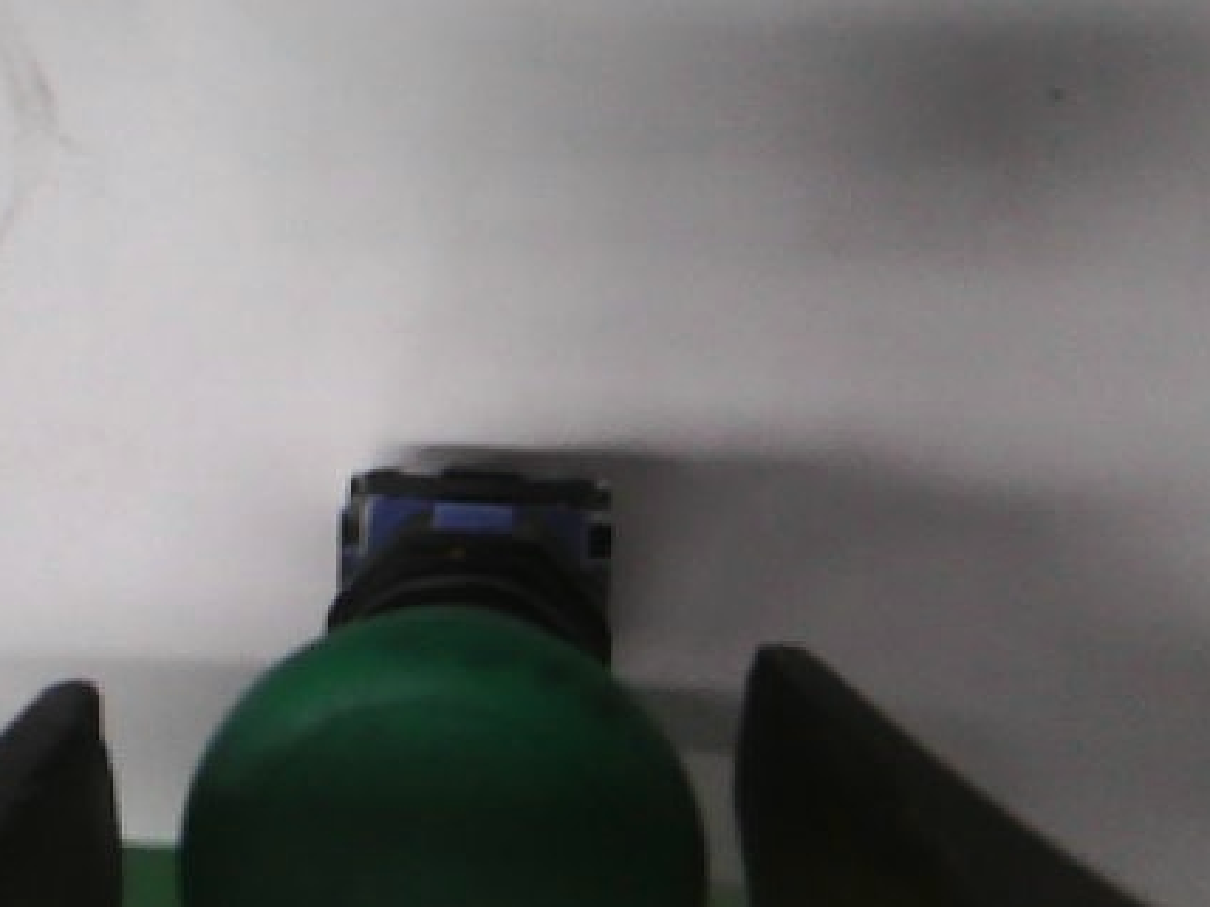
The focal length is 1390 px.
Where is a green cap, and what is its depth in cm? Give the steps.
Pixel: (448, 851)
Endpoints: (179, 854), (705, 854)
Size in the image = 705 - 179 = 526 px
True size ≈ 3.9 cm
Distance from the camera = focal length * true size / size in the image = 1390 * 3.9 / 526 = 10.3 cm
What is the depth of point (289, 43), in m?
0.17
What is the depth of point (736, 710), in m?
0.18
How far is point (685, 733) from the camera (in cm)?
17.7
